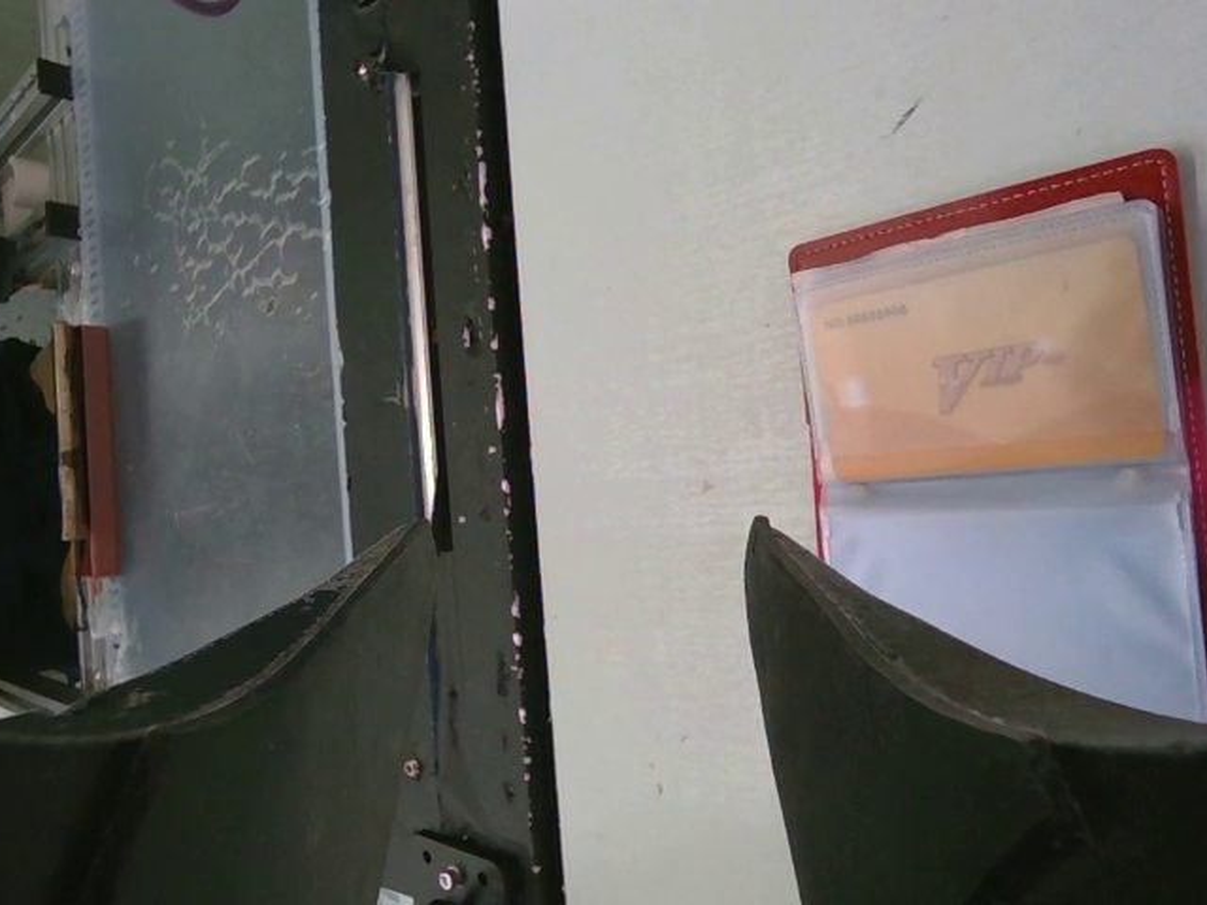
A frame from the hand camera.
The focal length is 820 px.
1. Is the gold card narrow enough for gripper fingers that max out at 8 cm? (yes/no)
yes
2. Ignoring horizontal offset, is the gold card down or up from the wallet in the frame?
up
3. which way would the gold card have to go, left or right, to be in the middle of the frame horizontally?
left
